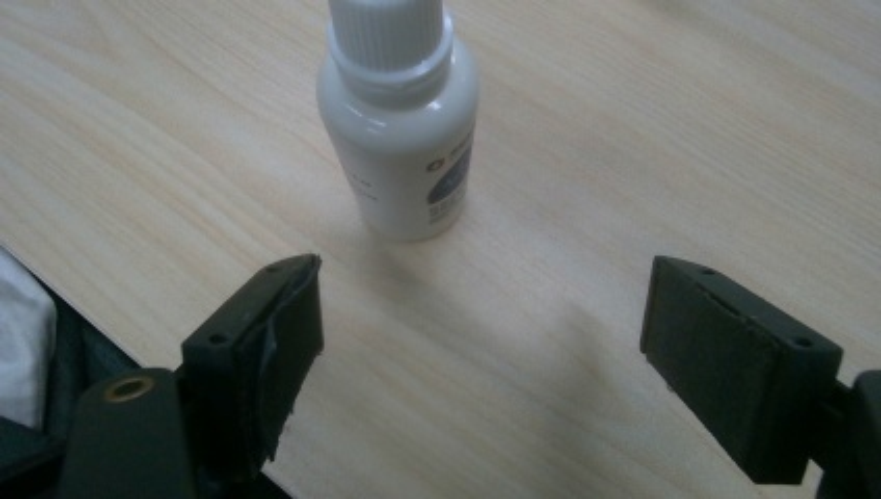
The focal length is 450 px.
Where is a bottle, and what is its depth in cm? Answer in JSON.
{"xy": [399, 136], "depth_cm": 7.6}
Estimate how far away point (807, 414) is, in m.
0.063
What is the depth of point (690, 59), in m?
0.147
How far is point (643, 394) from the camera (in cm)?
11.6
